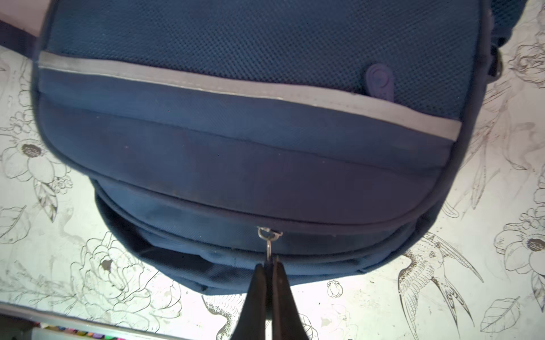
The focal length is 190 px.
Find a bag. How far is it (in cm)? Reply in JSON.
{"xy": [288, 116], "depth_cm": 8.4}
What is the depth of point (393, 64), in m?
0.087
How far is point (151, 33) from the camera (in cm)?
9.4
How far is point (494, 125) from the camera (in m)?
0.219
